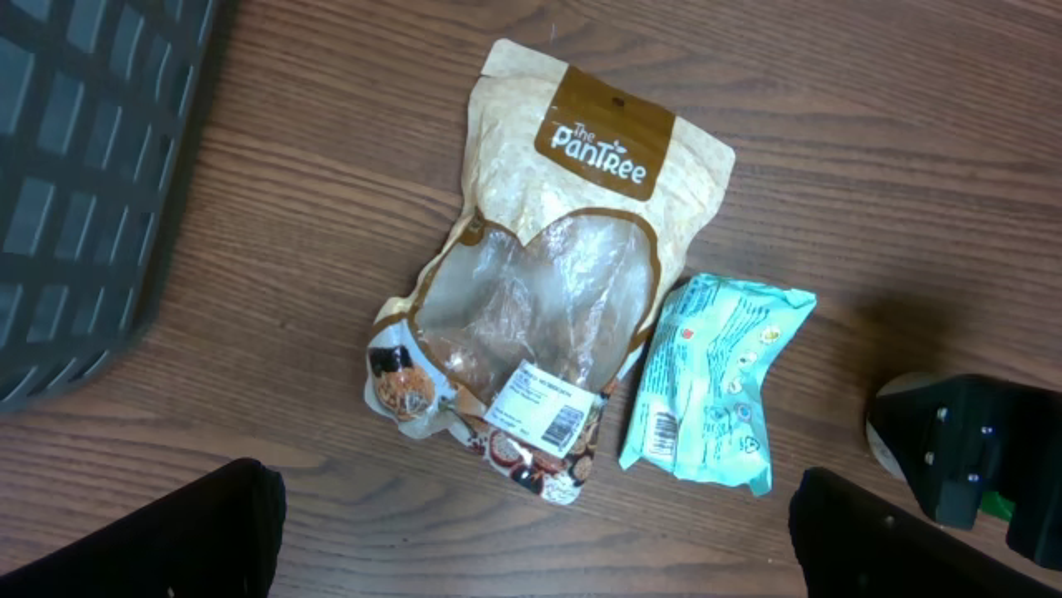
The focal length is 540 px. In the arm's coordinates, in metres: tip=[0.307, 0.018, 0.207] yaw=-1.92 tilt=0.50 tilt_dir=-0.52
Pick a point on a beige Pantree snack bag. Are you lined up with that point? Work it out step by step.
Beige Pantree snack bag: pixel (503, 349)
Spot straight below the gripper: (496, 379)
Gap right in the picture ~ 0.003 m
Gap up in the picture ~ 0.015 m
Picture right, in the arm's axes = (cos(yaw), sin(yaw)) = (cos(-1.92), sin(-1.92)) = (-0.342, -0.940)
Picture up, in the arm's axes = (-sin(yaw), cos(yaw)) = (0.940, -0.342)
Move = gap right * picture right + gap up * picture up = 0.003 * (-0.342, -0.940) + 0.015 * (0.940, -0.342) = (0.013, -0.008) m
Goal = tip + move = (0.307, 0.018) + (0.013, -0.008) = (0.320, 0.010) m
Length of the move = sqrt(0.013**2 + (-0.008)**2) = 0.015 m
Lined up (within 0.02 m)? 0.015 < 0.02, so yes
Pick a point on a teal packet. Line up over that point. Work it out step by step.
Teal packet: pixel (732, 321)
Spot straight below the gripper: (496, 379)
Gap right in the picture ~ 0.124 m
Gap up in the picture ~ 0.030 m
Picture right, in the arm's axes = (cos(yaw), sin(yaw)) = (cos(-1.92), sin(-1.92)) = (-0.342, -0.940)
Picture up, in the arm's axes = (-sin(yaw), cos(yaw)) = (0.940, -0.342)
Move = gap right * picture right + gap up * picture up = 0.124 * (-0.342, -0.940) + 0.030 * (0.940, -0.342) = (-0.014, -0.127) m
Goal = tip + move = (0.307, 0.018) + (-0.014, -0.127) = (0.293, -0.109) m
Length of the move = sqrt((-0.014)**2 + (-0.127)**2) = 0.128 m
Lined up to begin with (within 0.02 m)? 0.128 >= 0.02, so no
